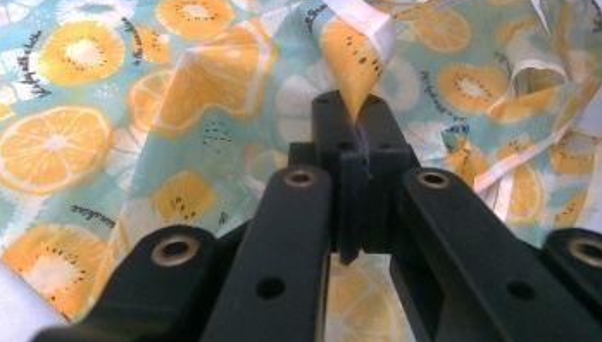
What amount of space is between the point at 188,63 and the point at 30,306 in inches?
4.75

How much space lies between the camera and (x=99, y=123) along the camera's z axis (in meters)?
0.20

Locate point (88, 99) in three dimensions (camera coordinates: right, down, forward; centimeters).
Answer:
(-11.4, -3.9, 20.6)

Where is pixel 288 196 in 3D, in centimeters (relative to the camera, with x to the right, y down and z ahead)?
(-0.2, 0.5, 7.8)

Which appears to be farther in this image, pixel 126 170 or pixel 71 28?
pixel 71 28

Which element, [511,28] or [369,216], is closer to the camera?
[369,216]

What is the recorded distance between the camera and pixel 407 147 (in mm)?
92

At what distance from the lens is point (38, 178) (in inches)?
7.17

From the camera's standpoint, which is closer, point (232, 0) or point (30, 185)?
point (30, 185)

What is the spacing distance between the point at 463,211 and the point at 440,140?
0.15m

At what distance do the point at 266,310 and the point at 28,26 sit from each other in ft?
0.85

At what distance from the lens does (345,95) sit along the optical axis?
0.391 ft

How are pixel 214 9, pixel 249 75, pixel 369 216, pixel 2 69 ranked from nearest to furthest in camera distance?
pixel 369 216, pixel 249 75, pixel 2 69, pixel 214 9

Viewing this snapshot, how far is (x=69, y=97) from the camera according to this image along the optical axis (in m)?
0.21

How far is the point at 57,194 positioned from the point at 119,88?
66 millimetres

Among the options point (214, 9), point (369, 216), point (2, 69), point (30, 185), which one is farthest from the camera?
point (214, 9)

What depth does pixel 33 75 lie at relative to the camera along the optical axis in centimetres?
21.2

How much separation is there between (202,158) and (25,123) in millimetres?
103

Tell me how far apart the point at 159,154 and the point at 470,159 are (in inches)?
6.38

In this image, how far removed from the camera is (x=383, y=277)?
0.568 ft

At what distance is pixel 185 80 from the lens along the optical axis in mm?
160

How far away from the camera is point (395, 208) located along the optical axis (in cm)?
8.8

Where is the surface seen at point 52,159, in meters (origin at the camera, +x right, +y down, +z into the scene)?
(-0.120, -0.006, 0.187)
